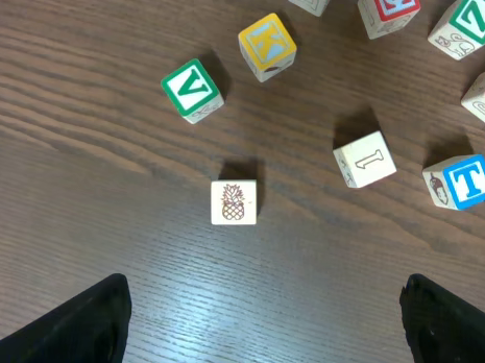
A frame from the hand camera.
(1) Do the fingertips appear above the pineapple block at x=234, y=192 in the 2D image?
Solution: no
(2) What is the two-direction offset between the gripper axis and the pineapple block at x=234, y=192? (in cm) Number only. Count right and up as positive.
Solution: -1.9, -3.8
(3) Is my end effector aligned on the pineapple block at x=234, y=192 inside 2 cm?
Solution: no
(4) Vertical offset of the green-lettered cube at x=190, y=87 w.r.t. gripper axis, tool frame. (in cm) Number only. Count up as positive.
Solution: 2.6
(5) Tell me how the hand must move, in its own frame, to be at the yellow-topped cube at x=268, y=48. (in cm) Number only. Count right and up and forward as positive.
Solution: 0.4, 4.9, 17.2
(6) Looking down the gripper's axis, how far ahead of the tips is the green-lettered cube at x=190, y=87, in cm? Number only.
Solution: 16.0
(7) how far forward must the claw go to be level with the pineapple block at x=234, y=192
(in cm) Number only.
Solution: 12.9
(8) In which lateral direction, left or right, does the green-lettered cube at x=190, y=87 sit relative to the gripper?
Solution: left
